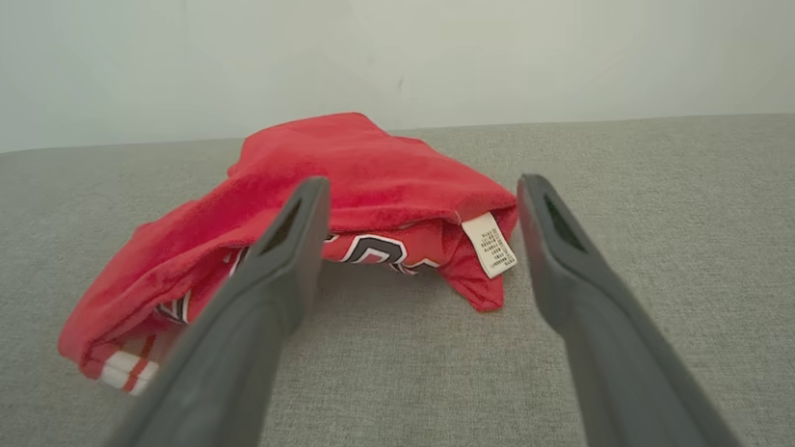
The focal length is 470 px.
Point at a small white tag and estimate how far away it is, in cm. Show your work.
Pixel: (497, 258)
Endpoints: (474, 219), (504, 271)
Size in the image = √((504 - 474)² + (271 - 219)²) = 60 px
Physical size ≈ 3.2 cm
Depth = focal length × physical size / size in the image = 470 × 3.2 / 60 = 25.1 cm
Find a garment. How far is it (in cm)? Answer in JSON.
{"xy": [407, 193], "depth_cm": 24.7}
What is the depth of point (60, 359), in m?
0.250
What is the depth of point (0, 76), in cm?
69.9
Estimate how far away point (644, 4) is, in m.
0.562
